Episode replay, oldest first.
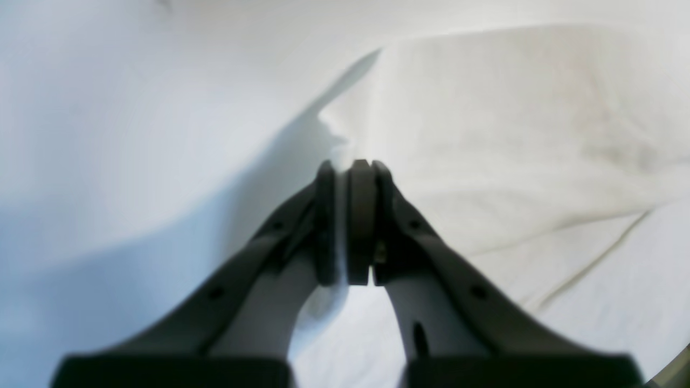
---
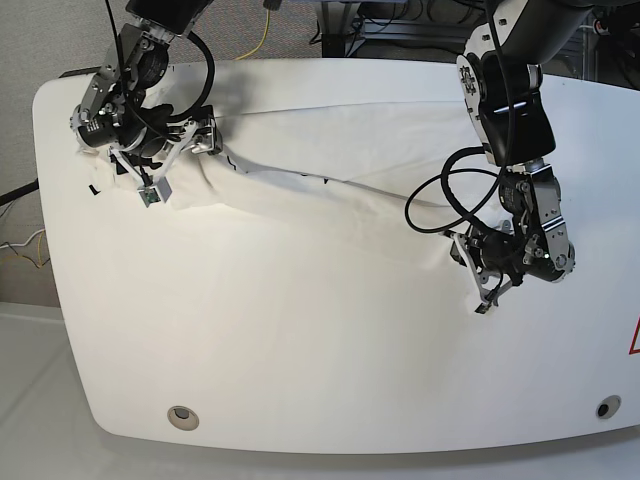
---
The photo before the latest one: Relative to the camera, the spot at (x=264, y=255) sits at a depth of 3 inches.
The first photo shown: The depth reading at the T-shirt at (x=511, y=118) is 6 inches.
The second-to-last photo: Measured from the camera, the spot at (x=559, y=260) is 7 inches away.
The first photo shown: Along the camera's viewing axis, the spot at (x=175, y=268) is 6 inches out.
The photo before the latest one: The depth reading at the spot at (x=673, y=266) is 8 inches.
